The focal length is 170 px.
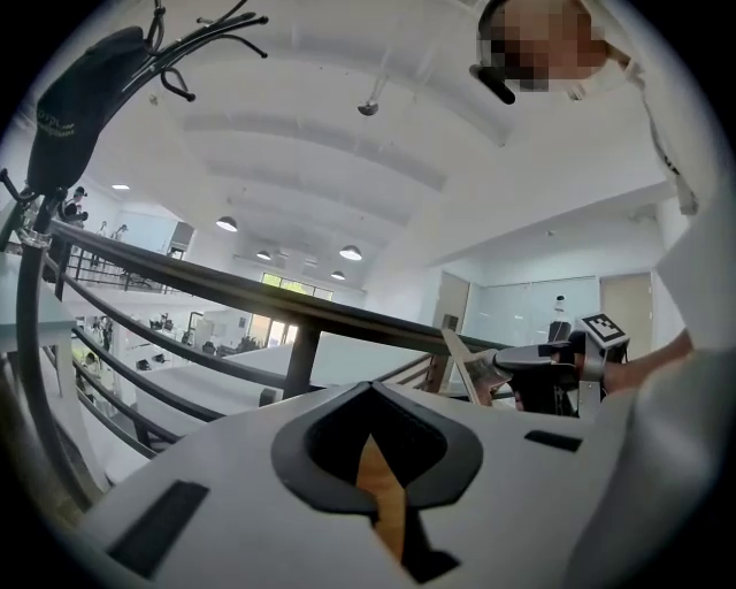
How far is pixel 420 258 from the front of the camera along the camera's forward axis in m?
3.411

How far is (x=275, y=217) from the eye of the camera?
188.76 inches

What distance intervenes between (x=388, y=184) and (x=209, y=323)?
7.983 meters

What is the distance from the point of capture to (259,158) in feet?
9.272

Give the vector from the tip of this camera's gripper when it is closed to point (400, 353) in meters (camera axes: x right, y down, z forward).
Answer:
(0.385, 0.731, 2.178)

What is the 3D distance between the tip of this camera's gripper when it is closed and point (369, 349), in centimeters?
212.6

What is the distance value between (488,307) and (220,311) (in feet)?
29.933

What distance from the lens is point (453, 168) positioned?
2.538m

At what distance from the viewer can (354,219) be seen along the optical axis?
454.0 cm

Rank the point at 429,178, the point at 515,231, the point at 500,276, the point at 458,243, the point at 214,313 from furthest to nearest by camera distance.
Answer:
the point at 214,313
the point at 500,276
the point at 429,178
the point at 458,243
the point at 515,231

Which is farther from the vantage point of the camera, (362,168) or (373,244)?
(373,244)

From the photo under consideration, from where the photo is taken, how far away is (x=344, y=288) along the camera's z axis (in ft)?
23.385

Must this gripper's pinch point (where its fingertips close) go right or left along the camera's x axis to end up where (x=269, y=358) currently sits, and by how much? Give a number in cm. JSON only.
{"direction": "left", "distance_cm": 119.3}

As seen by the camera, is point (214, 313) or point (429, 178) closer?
point (429, 178)

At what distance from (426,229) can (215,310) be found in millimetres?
7965

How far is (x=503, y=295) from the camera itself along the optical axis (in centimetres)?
344.2

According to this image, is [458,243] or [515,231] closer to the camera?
[515,231]

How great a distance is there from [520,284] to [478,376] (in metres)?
4.154

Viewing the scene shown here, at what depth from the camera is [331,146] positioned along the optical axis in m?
2.555

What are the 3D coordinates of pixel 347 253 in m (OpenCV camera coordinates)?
(-0.544, -0.967, 3.895)

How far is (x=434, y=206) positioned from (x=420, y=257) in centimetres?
108.9

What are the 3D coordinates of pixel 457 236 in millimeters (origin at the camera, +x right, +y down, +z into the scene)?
(1277, -895, 2396)

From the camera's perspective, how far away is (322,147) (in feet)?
8.564

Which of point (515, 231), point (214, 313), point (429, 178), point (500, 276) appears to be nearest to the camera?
point (515, 231)

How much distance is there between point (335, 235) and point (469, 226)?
4.287m

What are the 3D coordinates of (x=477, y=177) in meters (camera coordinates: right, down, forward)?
(1.565, -1.752, 2.061)

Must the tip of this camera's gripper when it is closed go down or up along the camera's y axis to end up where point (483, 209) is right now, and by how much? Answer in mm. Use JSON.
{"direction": "up", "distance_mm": 1179}
